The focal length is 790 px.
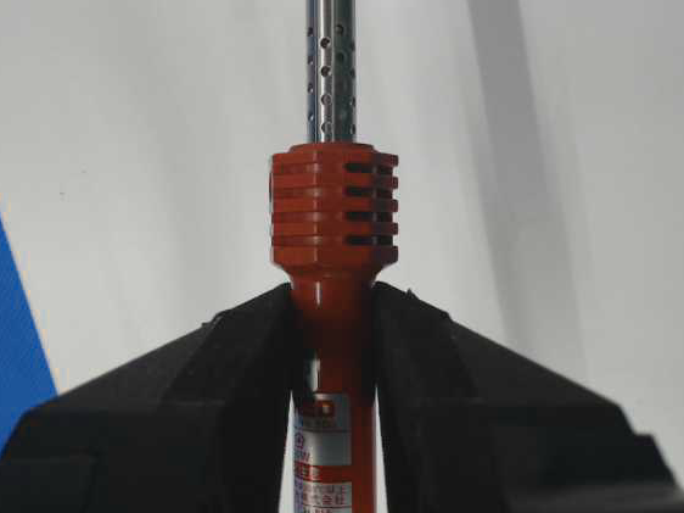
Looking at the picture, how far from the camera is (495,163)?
22.5 cm

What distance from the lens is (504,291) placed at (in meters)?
0.234

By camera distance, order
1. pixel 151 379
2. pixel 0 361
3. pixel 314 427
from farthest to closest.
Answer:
pixel 0 361, pixel 314 427, pixel 151 379

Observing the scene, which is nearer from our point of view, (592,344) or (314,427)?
(314,427)

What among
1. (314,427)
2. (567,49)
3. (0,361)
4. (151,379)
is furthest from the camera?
(0,361)

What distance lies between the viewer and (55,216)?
0.762 feet

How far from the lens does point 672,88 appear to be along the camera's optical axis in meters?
0.220

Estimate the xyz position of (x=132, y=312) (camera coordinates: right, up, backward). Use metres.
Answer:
(-0.063, -0.017, -0.238)

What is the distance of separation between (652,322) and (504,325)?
1.72 inches

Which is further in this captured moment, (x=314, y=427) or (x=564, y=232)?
(x=564, y=232)

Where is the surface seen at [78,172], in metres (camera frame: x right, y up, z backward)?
(-0.076, 0.024, -0.229)

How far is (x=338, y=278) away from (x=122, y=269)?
108mm

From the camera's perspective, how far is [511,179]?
0.742 feet

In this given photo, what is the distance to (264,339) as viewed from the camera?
0.114 meters

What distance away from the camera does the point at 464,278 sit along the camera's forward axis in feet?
0.765

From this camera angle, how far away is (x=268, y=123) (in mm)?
225

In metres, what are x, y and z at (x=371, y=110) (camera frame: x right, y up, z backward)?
(0.008, 0.041, -0.223)

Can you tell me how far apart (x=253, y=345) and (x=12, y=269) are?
0.159 meters

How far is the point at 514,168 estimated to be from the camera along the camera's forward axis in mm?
226

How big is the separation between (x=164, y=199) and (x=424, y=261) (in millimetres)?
78

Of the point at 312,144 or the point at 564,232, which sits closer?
the point at 312,144
